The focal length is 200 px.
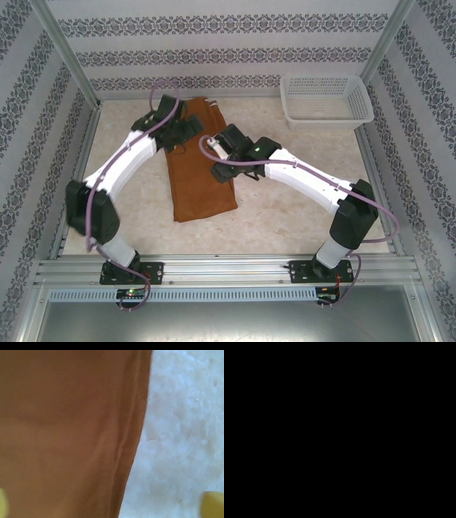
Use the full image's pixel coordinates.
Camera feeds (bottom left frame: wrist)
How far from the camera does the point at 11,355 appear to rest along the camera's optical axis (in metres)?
0.234

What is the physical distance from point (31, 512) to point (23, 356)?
19.3cm

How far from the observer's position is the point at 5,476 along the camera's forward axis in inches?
9.18

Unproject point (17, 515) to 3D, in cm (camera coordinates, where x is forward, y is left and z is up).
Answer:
(24.0, 11.4, -9.8)

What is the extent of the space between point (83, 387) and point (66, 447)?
3.36 inches

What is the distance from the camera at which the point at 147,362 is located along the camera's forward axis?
327mm

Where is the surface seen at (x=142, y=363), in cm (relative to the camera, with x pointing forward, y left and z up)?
(32.2, -4.9, 11.3)

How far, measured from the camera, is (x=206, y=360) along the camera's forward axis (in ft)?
1.392

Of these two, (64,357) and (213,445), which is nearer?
(64,357)

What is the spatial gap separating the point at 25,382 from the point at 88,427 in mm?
102

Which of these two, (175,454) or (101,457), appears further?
(175,454)

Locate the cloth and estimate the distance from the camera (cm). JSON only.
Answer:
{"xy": [54, 415], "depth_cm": 26.1}

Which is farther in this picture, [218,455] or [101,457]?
[218,455]

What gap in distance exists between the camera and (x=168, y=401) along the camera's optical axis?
1.229 feet

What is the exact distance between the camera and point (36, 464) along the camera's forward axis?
9.92 inches

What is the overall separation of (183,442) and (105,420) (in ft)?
0.585

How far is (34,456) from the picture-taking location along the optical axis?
0.820ft

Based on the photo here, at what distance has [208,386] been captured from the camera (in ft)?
1.411
